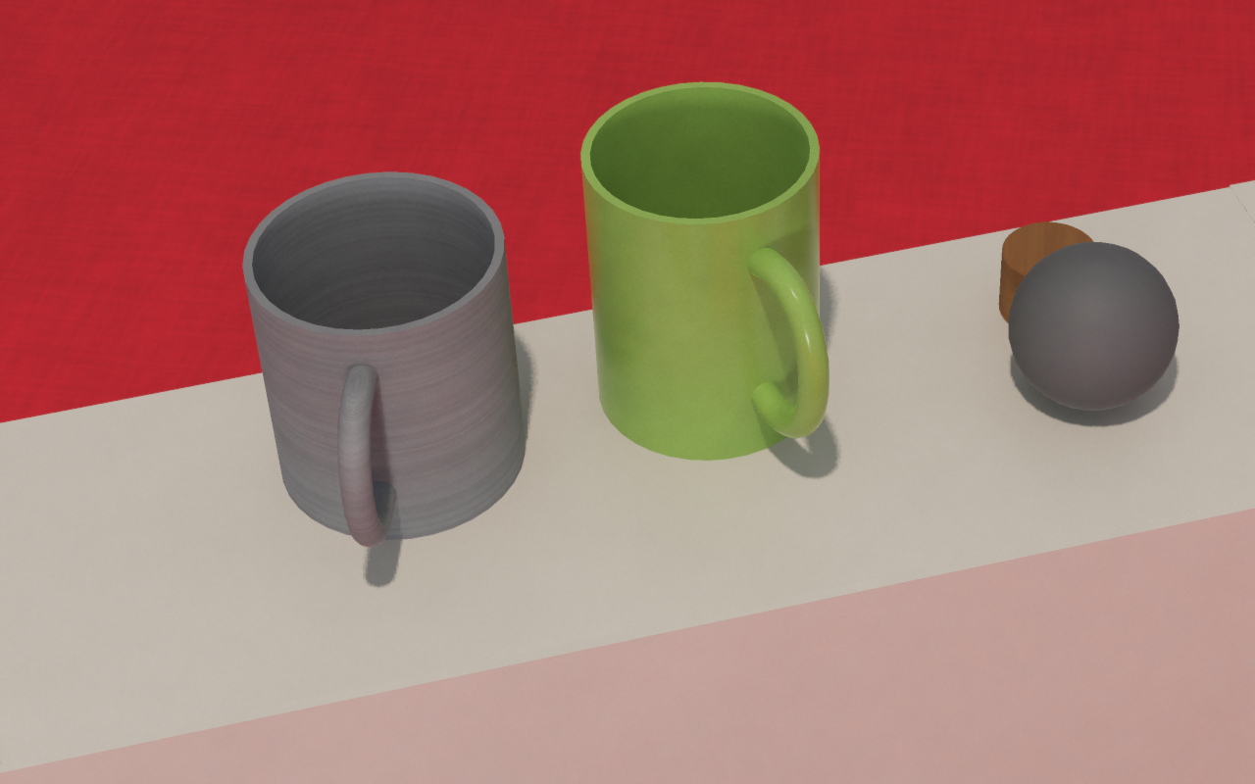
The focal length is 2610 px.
> Give me the range from the camera to the mug near <708, 278>. Measure in millimetres. Format: JSON
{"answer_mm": 827}
> From the camera, how far is point <231, 660>? Measure in millimetres. Format: JSON
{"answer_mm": 821}
> Is point <690, 724> less than 500 millimeters from the camera? Format: JSON
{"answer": false}
> Could you estimate how far point <578, 717> is from the camera? Measure in millimetres. Format: JSON
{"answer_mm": 837}
> Point <211, 302> and the ball near <1093, 325>: which is further from the camera? Format: JSON
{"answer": "point <211, 302>"}
> What's the depth of point <844, 498> in this frame? Measure in millimetres. Format: JSON
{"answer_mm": 862}
> I'd like the distance from the camera to point <213, 621>. Measure in millimetres. Format: JSON
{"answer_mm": 834}
> Work out how far point <299, 364> is from the camera's viewpoint. Measure in millimetres. Format: JSON
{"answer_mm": 816}
